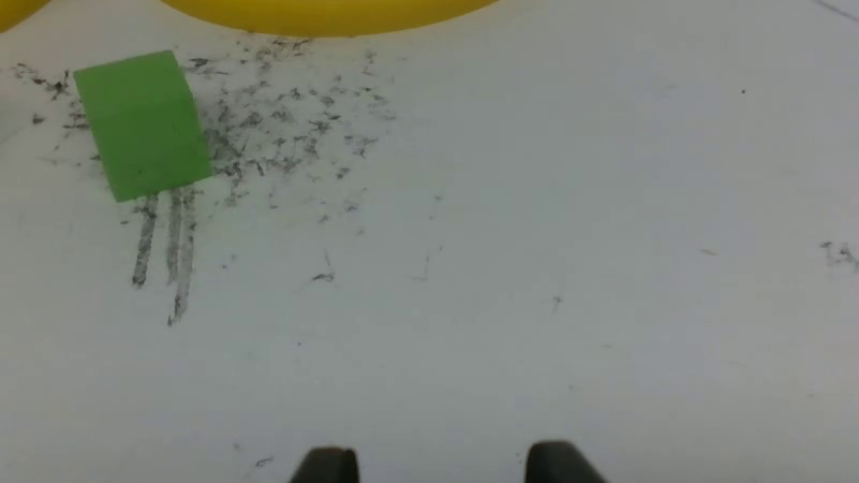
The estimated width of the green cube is 3.5 cm.
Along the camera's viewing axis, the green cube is 32.7 cm out.
